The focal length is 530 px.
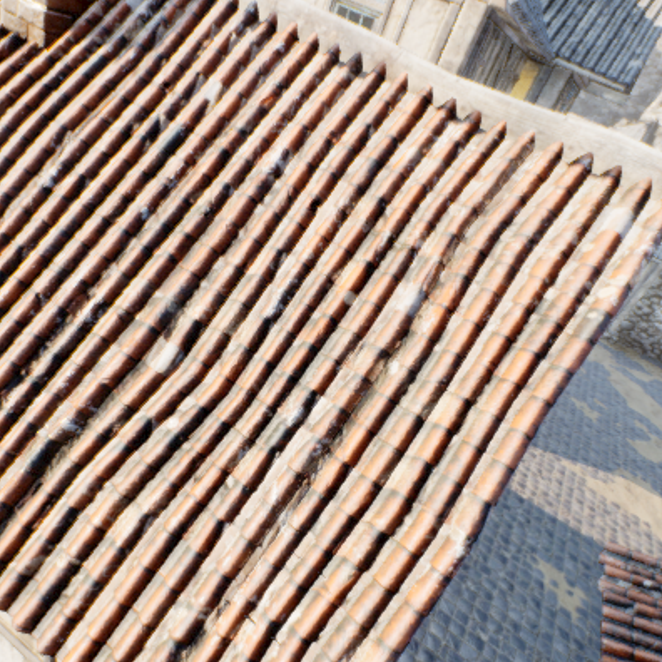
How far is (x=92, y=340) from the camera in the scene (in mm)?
3241

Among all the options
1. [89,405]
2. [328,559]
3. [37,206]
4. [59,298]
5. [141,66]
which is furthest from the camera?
[141,66]

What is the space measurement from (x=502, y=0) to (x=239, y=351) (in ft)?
23.2

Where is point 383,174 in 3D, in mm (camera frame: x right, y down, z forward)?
(324, -990, 3702)

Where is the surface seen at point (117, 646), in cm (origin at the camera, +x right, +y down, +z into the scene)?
(-112, 166, 253)

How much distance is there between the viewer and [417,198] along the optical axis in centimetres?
357

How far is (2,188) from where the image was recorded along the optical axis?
12.5 ft

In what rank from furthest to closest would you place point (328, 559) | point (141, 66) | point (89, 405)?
point (141, 66), point (89, 405), point (328, 559)

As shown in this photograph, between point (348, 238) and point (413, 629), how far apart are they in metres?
2.26

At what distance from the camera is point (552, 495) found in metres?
11.4

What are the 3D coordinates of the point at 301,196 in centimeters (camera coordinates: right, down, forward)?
(-21, -86, 367)

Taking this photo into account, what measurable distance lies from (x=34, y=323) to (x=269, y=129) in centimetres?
204

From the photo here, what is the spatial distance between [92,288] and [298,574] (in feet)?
7.30

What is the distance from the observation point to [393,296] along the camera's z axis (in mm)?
3336

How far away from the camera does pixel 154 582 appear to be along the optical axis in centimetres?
268

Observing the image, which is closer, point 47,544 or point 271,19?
point 47,544

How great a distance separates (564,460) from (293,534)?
1178 centimetres

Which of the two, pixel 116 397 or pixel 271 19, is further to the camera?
pixel 271 19

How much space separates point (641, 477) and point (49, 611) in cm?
1450

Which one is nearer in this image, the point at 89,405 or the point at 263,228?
the point at 89,405

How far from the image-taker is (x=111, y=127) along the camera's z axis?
3.99 meters

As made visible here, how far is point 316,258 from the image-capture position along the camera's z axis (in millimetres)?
3446

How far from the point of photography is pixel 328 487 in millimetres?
2847
